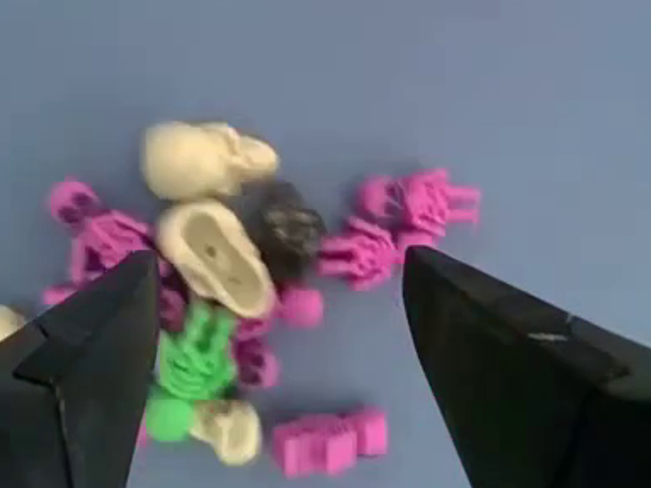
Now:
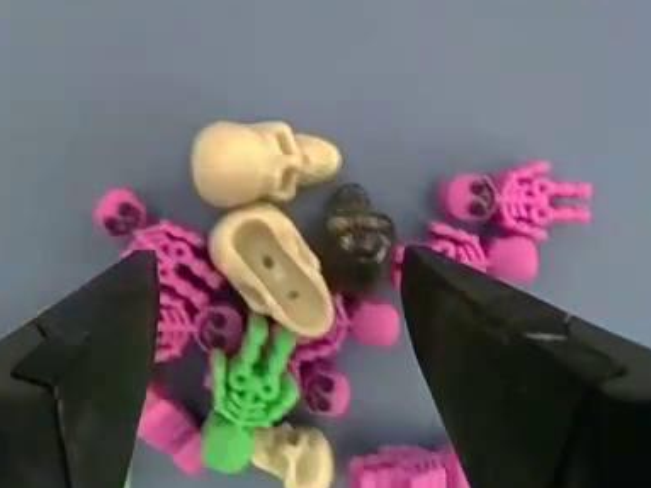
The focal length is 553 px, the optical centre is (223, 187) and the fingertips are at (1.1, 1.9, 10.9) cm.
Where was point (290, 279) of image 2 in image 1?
[233, 267]
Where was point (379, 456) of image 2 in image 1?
[301, 423]
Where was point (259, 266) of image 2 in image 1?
[203, 254]
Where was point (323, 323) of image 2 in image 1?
[260, 307]
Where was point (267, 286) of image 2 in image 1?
[214, 273]
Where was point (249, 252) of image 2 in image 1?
[195, 242]
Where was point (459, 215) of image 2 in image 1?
[375, 212]
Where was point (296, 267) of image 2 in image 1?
[240, 257]
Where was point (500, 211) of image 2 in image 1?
[408, 211]
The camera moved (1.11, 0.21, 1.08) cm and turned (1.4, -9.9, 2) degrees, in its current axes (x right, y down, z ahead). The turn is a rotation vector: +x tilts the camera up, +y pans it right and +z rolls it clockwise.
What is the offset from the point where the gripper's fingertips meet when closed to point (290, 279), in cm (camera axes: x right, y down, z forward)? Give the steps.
Match in image 1: (233, 267)
Lens distortion: small
With the camera's turn undone = (233, 267) rotated by (-1.4, 9.9, -2) degrees = (333, 280)
Parallax in x = 333 - 290 = 43 px
Pixels from centre = 333 - 223 = 110 px
Depth = (focal length * move right - pixels from centre * move ahead) / parallax = (553 * 1.11 - 110 * 1.08) / 43 = (613.83 - 118.8) / 43 = 495.03 / 43 = 11.5 cm
Right of the camera = (x - centre x) * depth / focal length = (290 - 223) * 11.5 / 553 = 1.4 cm
Down from the camera = (y - centre y) * depth / focal length = (279 - 187) * 11.5 / 553 = 1.9 cm
From the fingertips = (right, down, depth) - fingertips = (1.4, 1.9, 11.5) - (1.1, 1.9, 10.9) = (0.3, 0.0, 0.6) cm
Between the fingers? maybe
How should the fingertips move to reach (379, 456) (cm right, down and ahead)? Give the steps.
Match in image 1: (301, 423)
Lens distortion: small
With the camera's turn undone = (301, 423) rotated by (-1.4, 9.9, -2) degrees = (412, 445)
Parallax in x = 412 - 379 = 33 px
Pixels from centre = 412 - 223 = 189 px
Depth = (focal length * move right - pixels from centre * move ahead) / parallax = (553 * 1.11 - 189 * 1.08) / 33 = (613.83 - 204.12) / 33 = 409.71 / 33 = 12.4 cm
Right of the camera = (x - centre x) * depth / focal length = (379 - 223) * 12.4 / 553 = 3.5 cm
Down from the camera = (y - centre y) * depth / focal length = (456 - 187) * 12.4 / 553 = 6.0 cm
From the fingertips = (right, down, depth) - fingertips = (3.5, 6.0, 12.4) - (1.1, 1.9, 10.9) = (2.4, 4.1, 1.5) cm
Between the fingers? no
